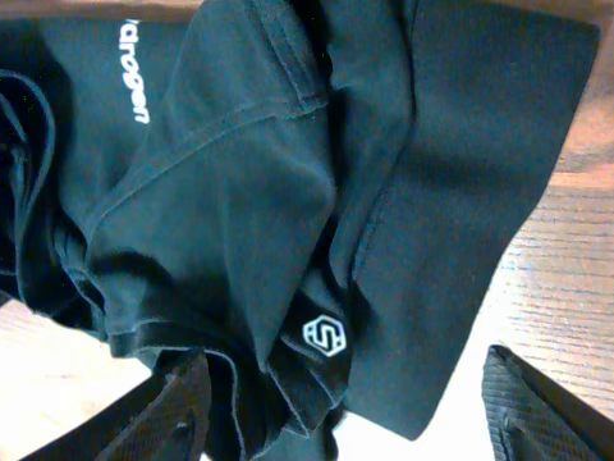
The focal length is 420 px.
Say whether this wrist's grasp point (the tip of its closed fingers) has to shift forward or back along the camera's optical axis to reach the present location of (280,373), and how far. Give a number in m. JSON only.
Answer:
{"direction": "forward", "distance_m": 0.076}

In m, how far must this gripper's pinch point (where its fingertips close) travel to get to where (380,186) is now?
0.092

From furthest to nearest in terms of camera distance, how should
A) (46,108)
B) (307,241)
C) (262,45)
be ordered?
(46,108), (307,241), (262,45)

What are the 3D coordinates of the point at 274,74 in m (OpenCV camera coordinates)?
(-0.011, -0.056, 0.152)

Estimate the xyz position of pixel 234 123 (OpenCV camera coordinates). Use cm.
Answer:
(-3.0, -4.5, 17.6)

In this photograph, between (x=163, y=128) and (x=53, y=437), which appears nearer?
(x=163, y=128)

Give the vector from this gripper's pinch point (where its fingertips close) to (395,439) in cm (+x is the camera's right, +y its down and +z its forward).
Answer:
(4.3, 8.4, 13.7)

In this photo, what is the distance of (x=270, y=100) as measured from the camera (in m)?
0.159

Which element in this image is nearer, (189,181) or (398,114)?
(398,114)

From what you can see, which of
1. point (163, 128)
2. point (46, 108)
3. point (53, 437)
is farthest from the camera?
point (53, 437)

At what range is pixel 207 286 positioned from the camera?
0.668 ft

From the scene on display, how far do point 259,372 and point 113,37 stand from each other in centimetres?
16.9

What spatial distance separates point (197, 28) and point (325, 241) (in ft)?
0.320

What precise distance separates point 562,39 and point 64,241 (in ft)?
0.883

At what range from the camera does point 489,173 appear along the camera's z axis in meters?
0.156

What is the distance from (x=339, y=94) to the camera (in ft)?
0.528

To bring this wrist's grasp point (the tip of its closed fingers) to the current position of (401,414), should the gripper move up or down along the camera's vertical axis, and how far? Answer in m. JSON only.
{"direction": "down", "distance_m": 0.058}

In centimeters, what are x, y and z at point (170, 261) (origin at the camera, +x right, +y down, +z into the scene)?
(-6.7, 1.6, 21.3)

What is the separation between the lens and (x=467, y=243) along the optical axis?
0.167 meters

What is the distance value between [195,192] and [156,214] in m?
0.027

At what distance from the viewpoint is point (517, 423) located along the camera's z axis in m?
0.069

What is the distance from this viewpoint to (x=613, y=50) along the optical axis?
130mm

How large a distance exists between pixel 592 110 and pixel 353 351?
0.449 ft

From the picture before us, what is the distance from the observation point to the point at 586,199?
0.149 metres

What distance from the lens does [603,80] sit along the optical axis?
135 millimetres

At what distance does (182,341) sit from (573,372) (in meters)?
0.176

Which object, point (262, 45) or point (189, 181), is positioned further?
point (189, 181)
